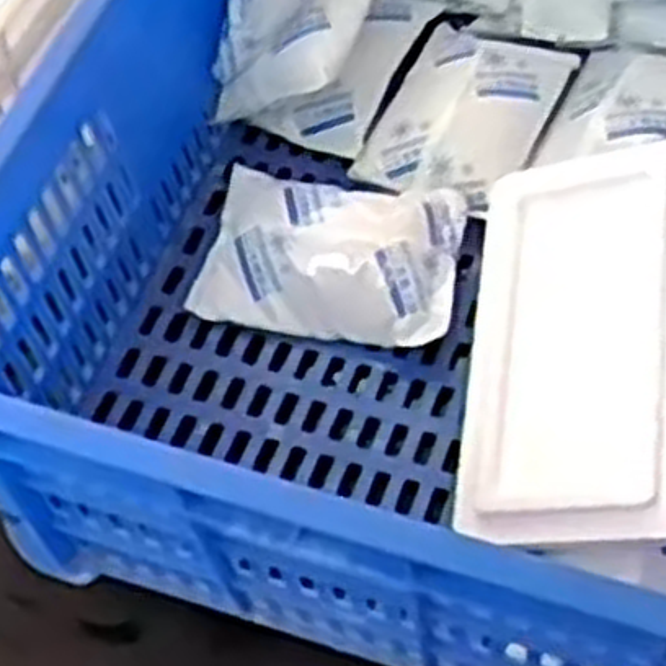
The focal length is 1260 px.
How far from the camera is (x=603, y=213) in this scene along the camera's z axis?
2.211 ft

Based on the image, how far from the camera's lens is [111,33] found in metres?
0.67

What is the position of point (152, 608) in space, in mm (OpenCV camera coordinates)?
(-92, 140, 646)

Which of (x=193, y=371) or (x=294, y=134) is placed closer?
(x=193, y=371)

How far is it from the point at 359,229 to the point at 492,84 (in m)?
0.14

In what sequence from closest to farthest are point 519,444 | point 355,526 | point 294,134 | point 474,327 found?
point 355,526, point 519,444, point 474,327, point 294,134

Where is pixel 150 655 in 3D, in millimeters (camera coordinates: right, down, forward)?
(-90, 160, 631)

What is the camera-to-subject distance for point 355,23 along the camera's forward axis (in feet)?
2.44

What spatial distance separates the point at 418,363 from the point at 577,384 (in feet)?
0.35

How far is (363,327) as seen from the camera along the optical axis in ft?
2.32

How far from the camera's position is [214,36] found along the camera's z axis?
2.516ft

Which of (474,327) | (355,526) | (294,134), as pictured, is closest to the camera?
(355,526)

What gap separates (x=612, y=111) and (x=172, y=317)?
0.29 m

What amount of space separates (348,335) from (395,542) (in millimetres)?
252

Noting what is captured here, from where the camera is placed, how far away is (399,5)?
81.8 centimetres

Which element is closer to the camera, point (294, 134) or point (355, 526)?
point (355, 526)

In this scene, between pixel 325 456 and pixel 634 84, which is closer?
pixel 325 456

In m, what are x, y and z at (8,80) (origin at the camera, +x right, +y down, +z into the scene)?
(-0.169, -0.132, 0.657)

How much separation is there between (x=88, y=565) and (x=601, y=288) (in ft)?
0.98

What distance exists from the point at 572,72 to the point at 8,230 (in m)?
0.38

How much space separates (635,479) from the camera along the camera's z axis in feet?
1.92

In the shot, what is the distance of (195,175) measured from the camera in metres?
0.78

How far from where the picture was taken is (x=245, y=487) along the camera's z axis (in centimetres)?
48.9
